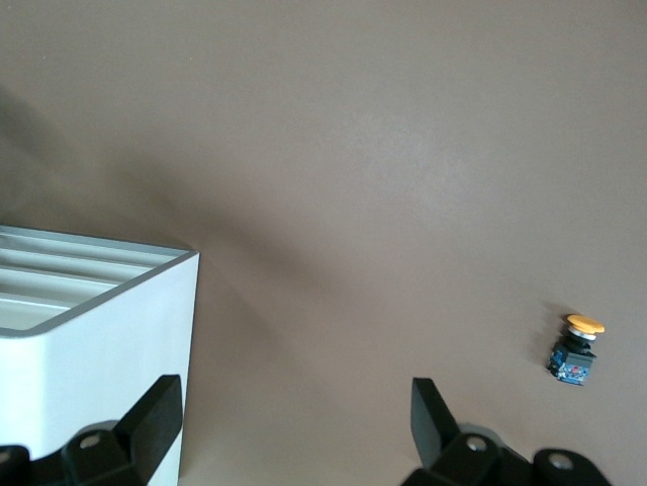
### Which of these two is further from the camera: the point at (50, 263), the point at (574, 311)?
the point at (574, 311)

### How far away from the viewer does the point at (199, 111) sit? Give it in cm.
46.2 cm

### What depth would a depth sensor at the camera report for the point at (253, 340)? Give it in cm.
50.9 cm

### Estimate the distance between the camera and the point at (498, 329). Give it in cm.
49.4 cm

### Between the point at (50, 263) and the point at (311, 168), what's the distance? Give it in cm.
29.5 cm

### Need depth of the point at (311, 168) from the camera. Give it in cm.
46.9 cm

